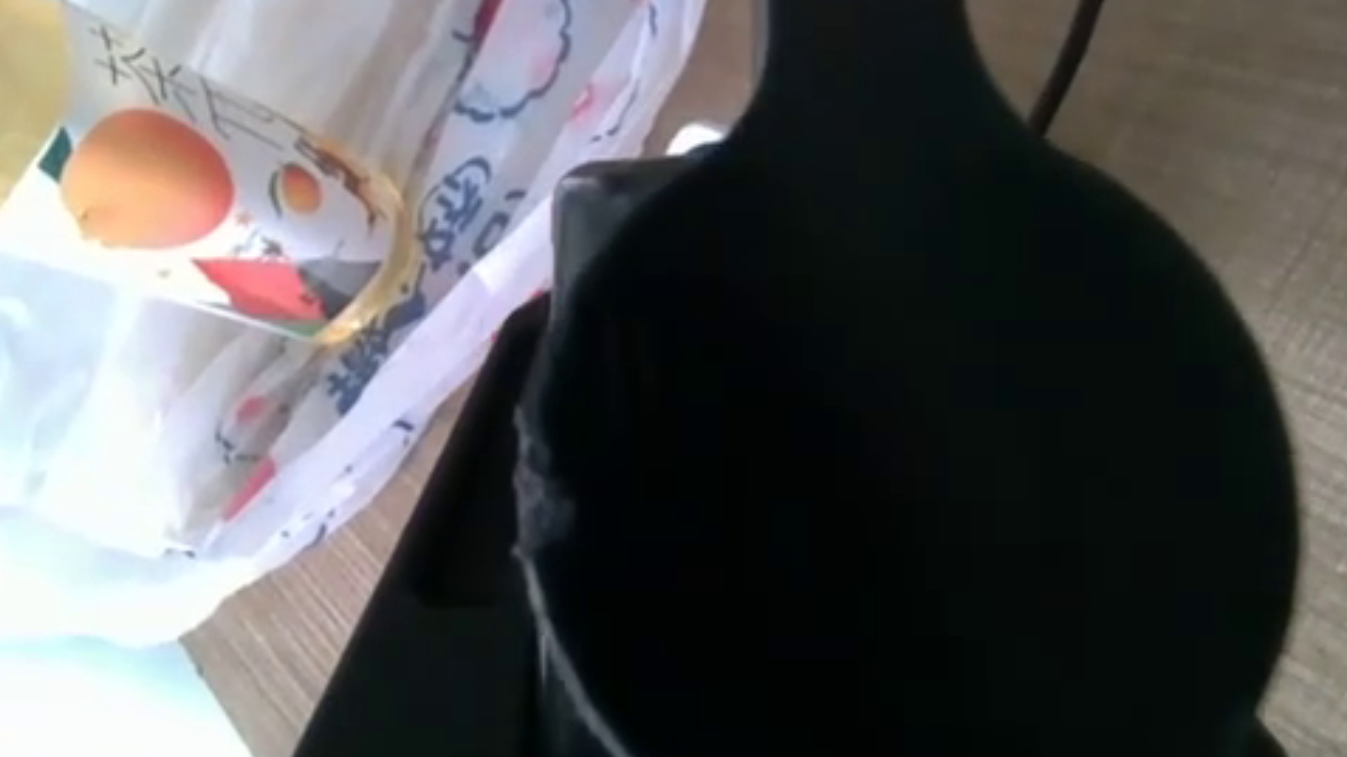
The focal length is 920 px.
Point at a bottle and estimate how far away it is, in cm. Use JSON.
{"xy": [57, 145], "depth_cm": 23.5}
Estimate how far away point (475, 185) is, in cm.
31.8
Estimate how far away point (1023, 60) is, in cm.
22.7
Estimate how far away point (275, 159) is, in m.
0.28
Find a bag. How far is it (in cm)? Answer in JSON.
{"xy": [72, 450], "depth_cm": 35.3}
